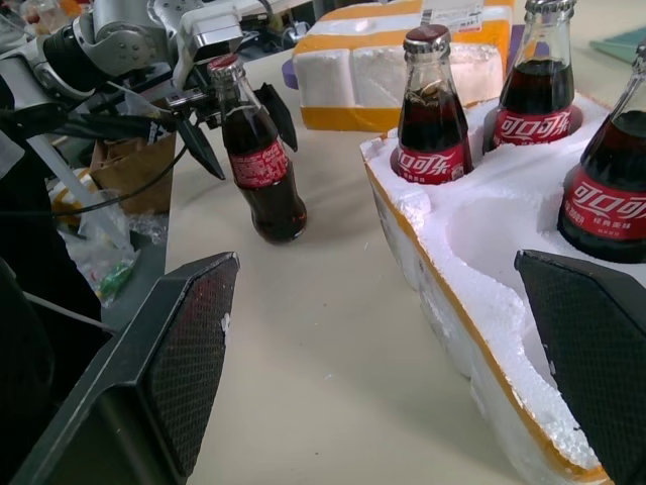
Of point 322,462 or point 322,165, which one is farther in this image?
point 322,165

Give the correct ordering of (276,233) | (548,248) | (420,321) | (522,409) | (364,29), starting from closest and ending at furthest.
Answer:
(522,409)
(548,248)
(420,321)
(276,233)
(364,29)

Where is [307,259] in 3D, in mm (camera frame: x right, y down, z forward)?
(-11, 16, 374)

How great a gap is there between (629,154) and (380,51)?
0.958ft

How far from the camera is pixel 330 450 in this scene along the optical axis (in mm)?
251

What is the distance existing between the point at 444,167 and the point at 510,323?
0.395 feet

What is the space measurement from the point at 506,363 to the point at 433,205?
0.373 ft

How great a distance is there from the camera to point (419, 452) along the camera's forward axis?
0.238m

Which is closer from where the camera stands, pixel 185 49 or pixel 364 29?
pixel 185 49

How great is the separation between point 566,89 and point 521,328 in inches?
7.00

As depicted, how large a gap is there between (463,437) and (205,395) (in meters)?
0.214

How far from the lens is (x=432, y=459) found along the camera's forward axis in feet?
0.768

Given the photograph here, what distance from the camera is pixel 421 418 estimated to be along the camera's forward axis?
0.251 meters

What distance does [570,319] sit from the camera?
0.080 meters

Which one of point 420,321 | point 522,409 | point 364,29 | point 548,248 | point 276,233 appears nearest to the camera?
point 522,409

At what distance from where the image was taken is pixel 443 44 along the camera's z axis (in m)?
0.228

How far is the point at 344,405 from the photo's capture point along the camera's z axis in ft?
0.882

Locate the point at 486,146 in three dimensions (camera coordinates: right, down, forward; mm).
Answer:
(129, -74, 308)

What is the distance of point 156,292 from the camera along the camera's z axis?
0.073 meters

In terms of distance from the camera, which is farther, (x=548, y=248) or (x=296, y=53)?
(x=296, y=53)

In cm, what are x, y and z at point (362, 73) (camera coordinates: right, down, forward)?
(4.9, -19.0, 44.7)

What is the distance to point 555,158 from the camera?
0.850 feet

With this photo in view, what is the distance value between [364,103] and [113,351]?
45.5cm
